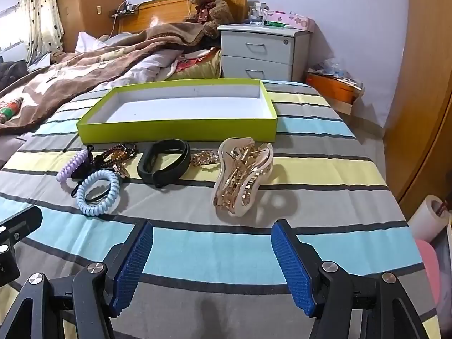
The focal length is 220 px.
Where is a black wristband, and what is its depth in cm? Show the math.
Location: (163, 177)
Opposite edges: (138, 173), (190, 151)
Size in the image = sqrt((190 - 138)^2 + (173 - 151)^2) = 56 px
True size ≈ 5.9 cm
Distance = focal length * true size / size in the image = 220 * 5.9 / 56 = 23.2 cm
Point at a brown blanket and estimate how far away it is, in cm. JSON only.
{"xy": [38, 96], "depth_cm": 73.6}
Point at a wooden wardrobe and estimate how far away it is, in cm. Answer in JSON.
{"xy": [90, 5], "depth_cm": 147.3}
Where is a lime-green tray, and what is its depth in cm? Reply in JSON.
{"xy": [209, 109], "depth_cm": 34.2}
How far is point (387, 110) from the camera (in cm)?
104.6
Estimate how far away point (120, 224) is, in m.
0.183
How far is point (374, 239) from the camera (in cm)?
15.0
